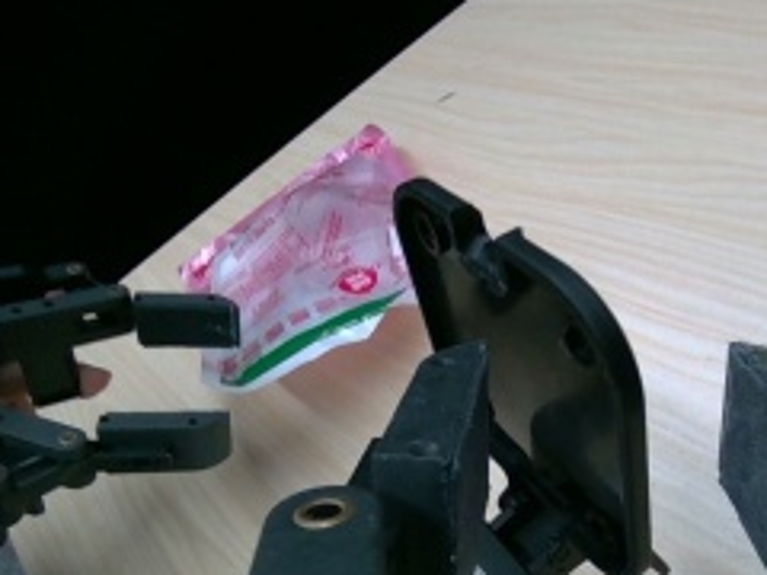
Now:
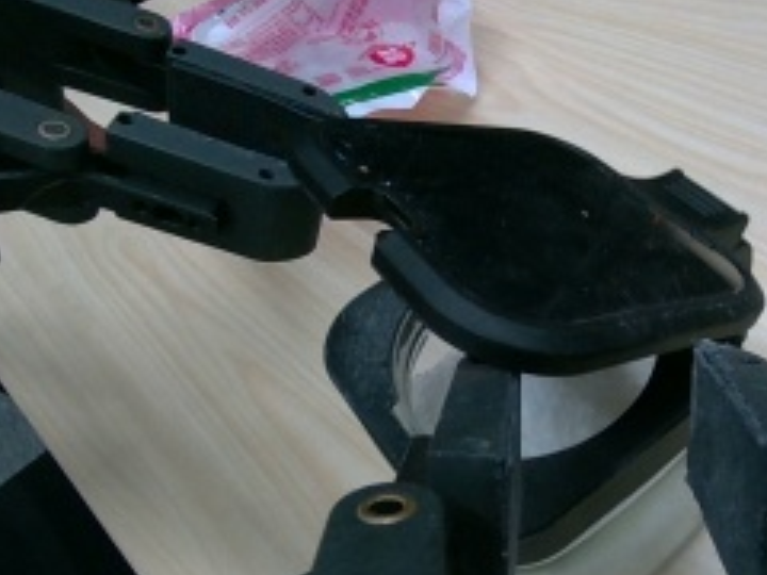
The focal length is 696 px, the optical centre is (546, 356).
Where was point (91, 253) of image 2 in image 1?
[124, 487]
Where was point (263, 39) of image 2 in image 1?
[262, 269]
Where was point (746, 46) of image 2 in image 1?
[696, 211]
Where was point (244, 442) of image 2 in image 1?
out of view
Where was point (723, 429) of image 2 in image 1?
on the gripper
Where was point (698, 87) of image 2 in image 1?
[649, 263]
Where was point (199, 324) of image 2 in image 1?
[205, 556]
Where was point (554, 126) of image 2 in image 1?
hidden
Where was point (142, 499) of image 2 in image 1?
out of view
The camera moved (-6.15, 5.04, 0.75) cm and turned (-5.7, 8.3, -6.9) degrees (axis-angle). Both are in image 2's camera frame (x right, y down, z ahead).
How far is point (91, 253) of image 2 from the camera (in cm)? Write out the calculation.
Match in image 1: (124, 487)
Lens distortion: small
Without the rotation = (124, 487) rotated by (5.7, -8.3, 6.9) degrees = (-33, 364)
Parallax in x = -33 - 91 = -124 px
Pixels from centre = -33 - 546 = -579 px
Depth = (focal length * move right - pixels from centre * move ahead) / parallax = (696 * (-6.15) - (-579) * 0.75) / (-124) = (-4280.4 - (-434.25)) / (-124) = -3846.15 / (-124) = 31.0 cm
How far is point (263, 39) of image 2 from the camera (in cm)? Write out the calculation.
Match in image 1: (262, 269)
Lens distortion: small
Without the rotation = (262, 269) rotated by (5.7, -8.3, 6.9) degrees = (147, 145)
Parallax in x = 147 - 263 = -116 px
Pixels from centre = 147 - 546 = -399 px
Depth = (focal length * move right - pixels from centre * move ahead) / parallax = (696 * (-6.15) - (-399) * 0.75) / (-116) = (-4280.4 - (-299.25)) / (-116) = -3981.15 / (-116) = 34.3 cm
